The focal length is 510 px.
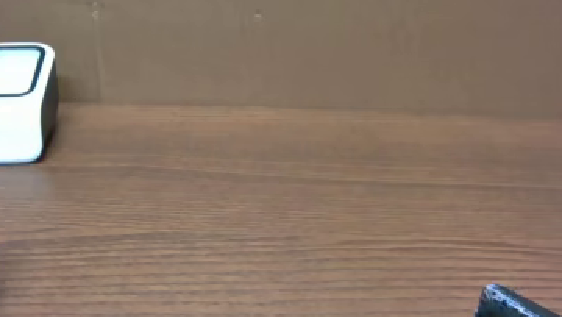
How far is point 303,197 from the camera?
0.466 metres

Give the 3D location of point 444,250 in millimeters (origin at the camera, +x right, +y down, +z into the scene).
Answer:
(125, 71, 415)

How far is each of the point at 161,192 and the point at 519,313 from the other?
0.398m

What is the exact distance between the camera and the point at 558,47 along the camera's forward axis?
0.632m

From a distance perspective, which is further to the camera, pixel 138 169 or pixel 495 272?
pixel 138 169

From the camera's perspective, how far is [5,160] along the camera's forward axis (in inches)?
18.64

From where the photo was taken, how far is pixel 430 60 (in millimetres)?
628

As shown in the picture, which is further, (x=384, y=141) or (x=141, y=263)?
(x=384, y=141)

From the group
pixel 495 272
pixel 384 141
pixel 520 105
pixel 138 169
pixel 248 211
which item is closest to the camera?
pixel 495 272

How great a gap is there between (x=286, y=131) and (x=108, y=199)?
0.732 ft

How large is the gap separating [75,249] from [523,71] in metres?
0.552

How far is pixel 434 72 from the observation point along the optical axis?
0.637m

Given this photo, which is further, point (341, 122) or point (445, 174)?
point (341, 122)

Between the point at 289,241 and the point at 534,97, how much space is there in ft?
1.385

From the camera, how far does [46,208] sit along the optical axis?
0.421 metres

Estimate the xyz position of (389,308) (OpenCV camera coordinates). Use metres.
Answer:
(0.071, 0.100, 0.355)

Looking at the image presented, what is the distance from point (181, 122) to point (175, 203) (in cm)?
16.6

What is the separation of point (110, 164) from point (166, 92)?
0.535ft

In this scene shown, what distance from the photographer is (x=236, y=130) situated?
1.895 ft

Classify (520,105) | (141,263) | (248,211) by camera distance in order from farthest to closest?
(520,105)
(248,211)
(141,263)

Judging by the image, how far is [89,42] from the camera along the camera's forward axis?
589 mm

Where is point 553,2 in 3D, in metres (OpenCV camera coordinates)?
(0.310, -0.180, 0.604)

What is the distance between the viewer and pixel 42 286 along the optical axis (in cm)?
34.3
